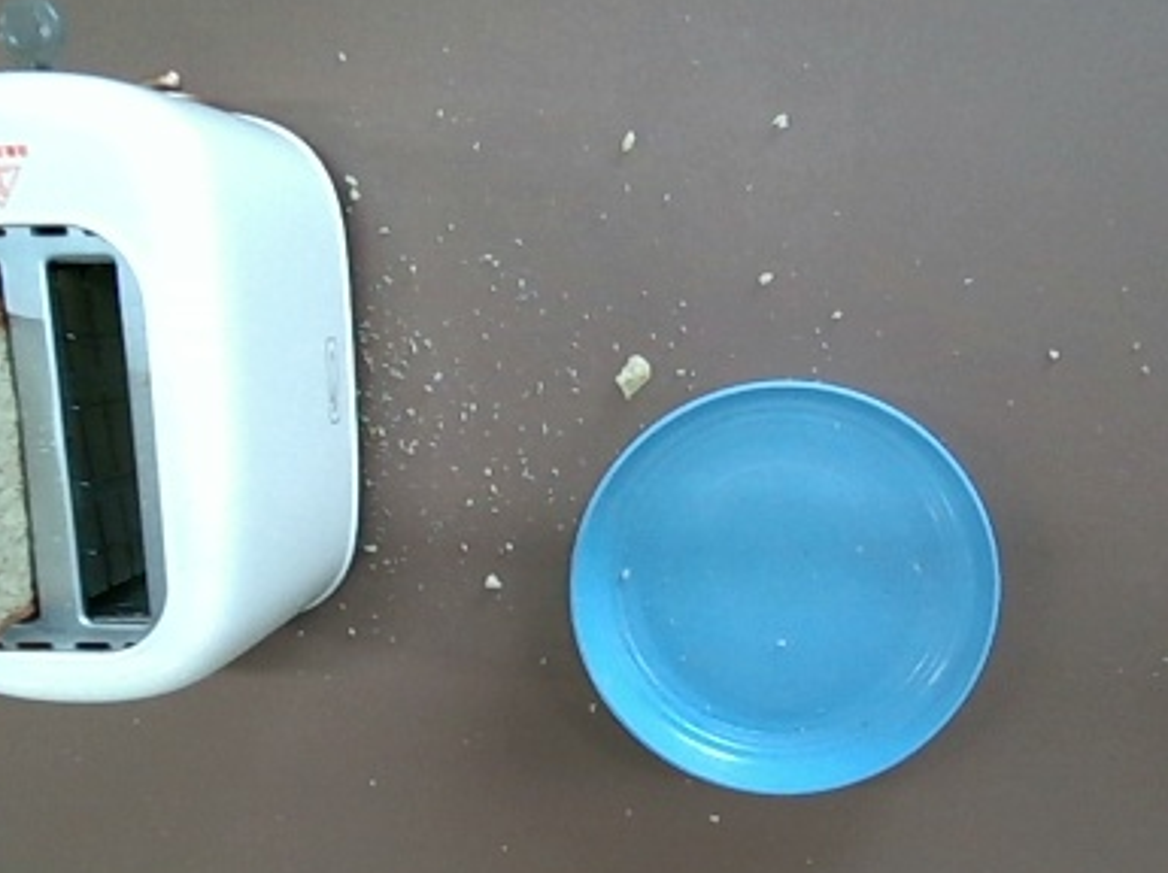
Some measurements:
1. If the toaster gets towed away from the middle of the image, which side goes first, left or right?
left
2. If the photo were rotated a quarter turn clockwise, would the toaster end up nearer the bottom or top?
top
